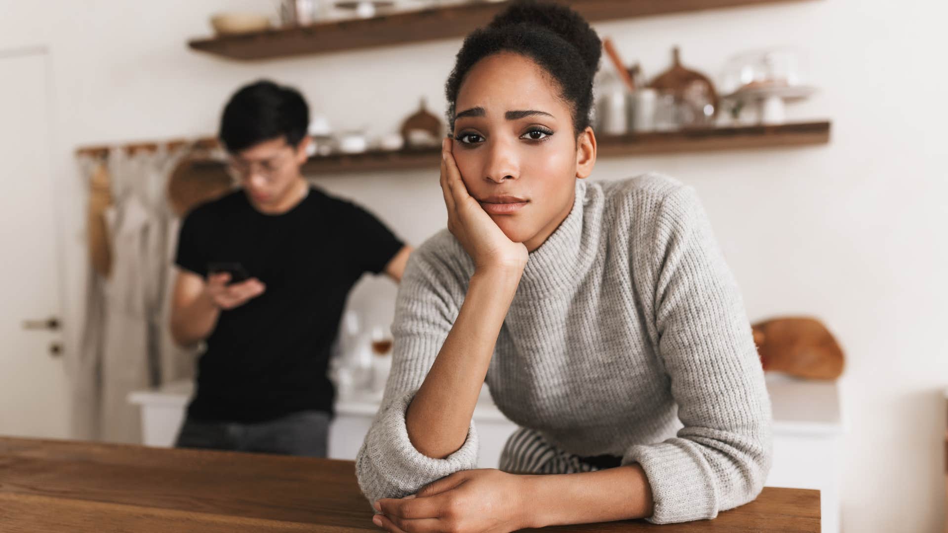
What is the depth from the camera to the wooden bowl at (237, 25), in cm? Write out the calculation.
Edge pixels: (209, 23), (272, 23)
True size parallel to the image plane ≈ 21.6 cm
Size in pixels = 272 - 209 = 63 px
Focal length ≈ 790 px
Depth = focal length · true size / size in pixels = 790 · 21.6 / 63 = 270.9 cm
